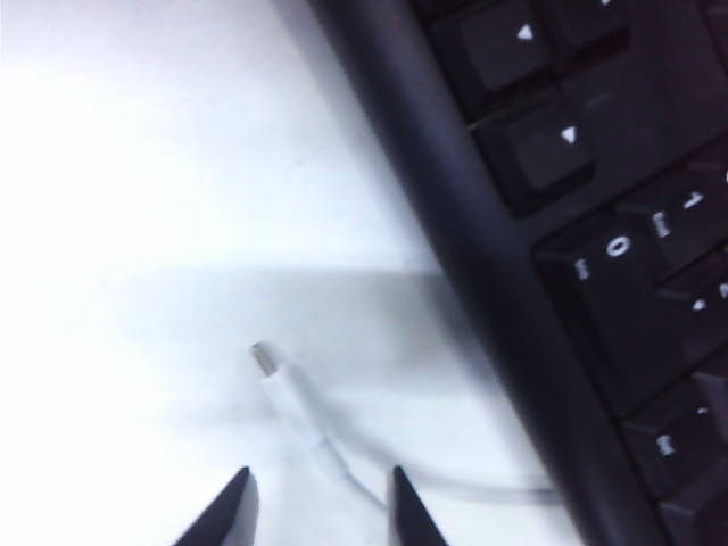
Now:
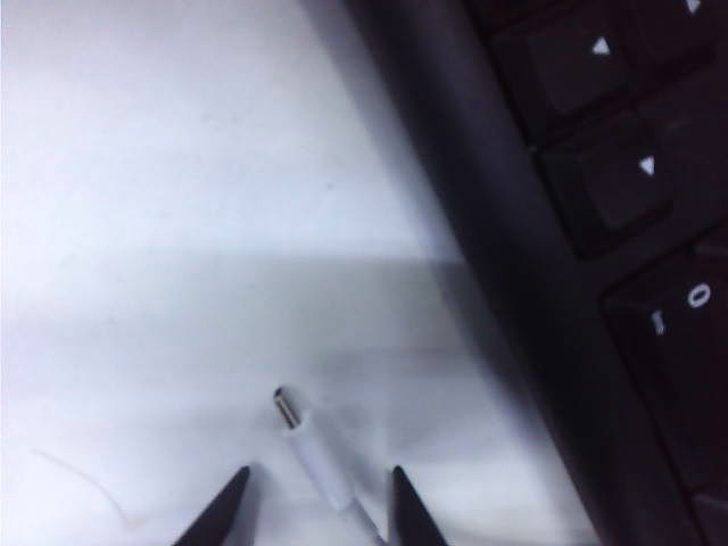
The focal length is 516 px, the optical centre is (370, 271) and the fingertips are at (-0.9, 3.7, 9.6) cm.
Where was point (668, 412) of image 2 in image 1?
[595, 348]
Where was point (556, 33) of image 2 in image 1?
[486, 21]
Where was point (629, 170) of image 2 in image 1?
[553, 139]
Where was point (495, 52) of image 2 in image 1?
[434, 39]
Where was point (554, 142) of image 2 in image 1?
[487, 115]
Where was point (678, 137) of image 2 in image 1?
[597, 109]
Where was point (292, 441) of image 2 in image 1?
[268, 386]
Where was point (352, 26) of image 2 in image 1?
[316, 21]
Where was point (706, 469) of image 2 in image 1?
[632, 399]
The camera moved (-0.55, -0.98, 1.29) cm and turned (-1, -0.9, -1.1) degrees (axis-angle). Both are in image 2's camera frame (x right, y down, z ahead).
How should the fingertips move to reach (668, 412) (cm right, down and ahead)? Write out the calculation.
In image 1: (595, 348)
Lens distortion: small
With the camera's turn undone = (595, 348) rotated by (1, 0.9, 1.1) degrees = (603, 344)
Parallax in y = 344 - 412 = -68 px
Pixels from centre = 344 - 271 = 73 px
Depth = (focal length * move down - pixels from centre * move ahead) / parallax = (516 * (-0.98) - 73 * 1.29) / (-68) = (-505.68 - 94.17) / (-68) = -599.85 / (-68) = 8.8 cm
Right of the camera = (x - centre x) * depth / focal length = (668 - 370) * 8.8 / 516 = 5.1 cm
Down from the camera = (y - centre y) * depth / focal length = (412 - 271) * 8.8 / 516 = 2.4 cm
From the fingertips = (right, down, depth) - fingertips = (5.1, 2.4, 8.8) - (-0.9, 3.7, 9.6) = (6.0, -1.3, -0.8) cm
Would the fingertips close on that exact spot? no
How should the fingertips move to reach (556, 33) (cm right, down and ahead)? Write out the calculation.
In image 1: (486, 21)
Lens distortion: small
With the camera's turn undone = (486, 21) rotated by (1, 0.9, 1.1) degrees = (501, 11)
Parallax in x = 501 - 556 = -55 px
Pixels from centre = 501 - 370 = 131 px
Depth = (focal length * move right - pixels from centre * move ahead) / parallax = (516 * (-0.55) - 131 * 1.29) / (-55) = (-283.8 - 168.99) / (-55) = -452.79 / (-55) = 8.2 cm
Right of the camera = (x - centre x) * depth / focal length = (556 - 370) * 8.2 / 516 = 3.0 cm
Down from the camera = (y - centre y) * depth / focal length = (33 - 271) * 8.2 / 516 = -3.8 cm
From the fingertips = (right, down, depth) - fingertips = (3.0, -3.8, 8.2) - (-0.9, 3.7, 9.6) = (3.9, -7.5, -1.4) cm
Would the fingertips close on that exact spot? no
